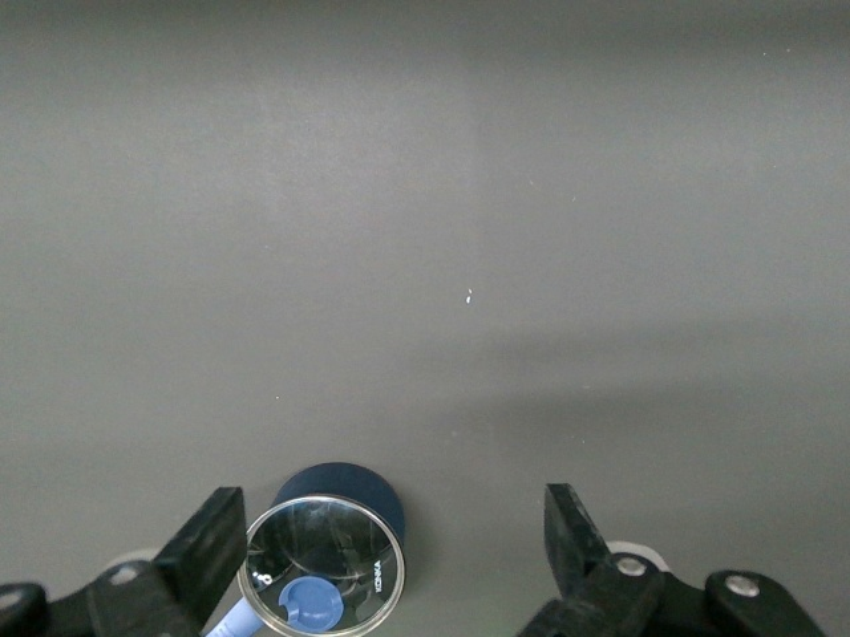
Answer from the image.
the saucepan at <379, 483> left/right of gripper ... Left.
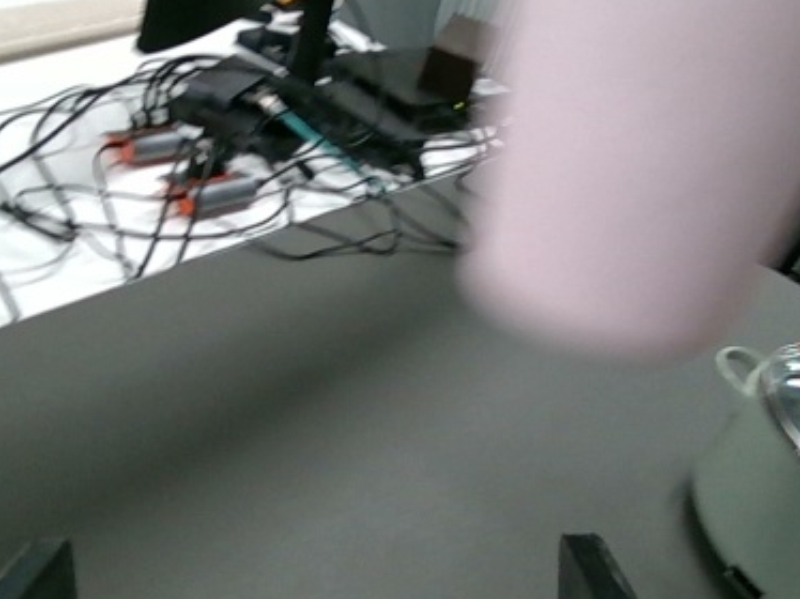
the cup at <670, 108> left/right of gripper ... Right.
